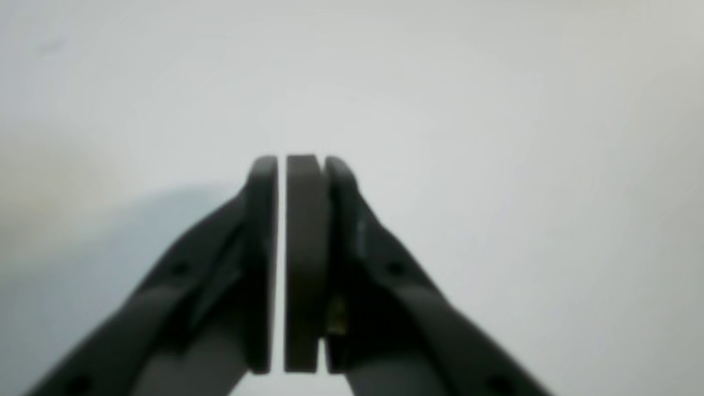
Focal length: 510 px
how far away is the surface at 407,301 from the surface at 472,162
~0.081 meters
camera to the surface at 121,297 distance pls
That's 0.168 meters.
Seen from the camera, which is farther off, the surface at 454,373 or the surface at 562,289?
The surface at 562,289 is the more distant one.
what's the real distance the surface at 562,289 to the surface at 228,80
Straight line: 0.116 meters.
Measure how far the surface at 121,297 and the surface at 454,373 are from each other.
Just about 0.140 meters.
